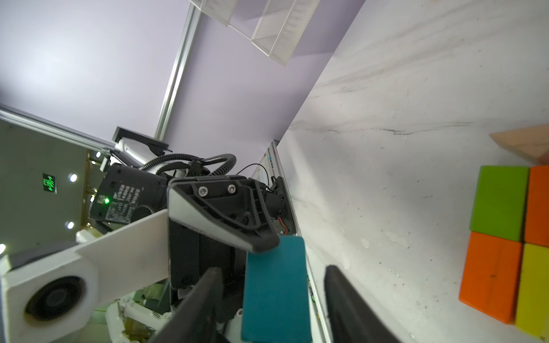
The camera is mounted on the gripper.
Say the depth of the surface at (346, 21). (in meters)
around 0.587 meters

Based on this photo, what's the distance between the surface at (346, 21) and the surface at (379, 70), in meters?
around 0.301 meters

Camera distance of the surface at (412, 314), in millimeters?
around 219 millimeters

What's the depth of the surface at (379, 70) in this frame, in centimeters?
around 39.3 centimeters

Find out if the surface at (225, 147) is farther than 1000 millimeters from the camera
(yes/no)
no

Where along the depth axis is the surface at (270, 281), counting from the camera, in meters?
around 0.093 meters

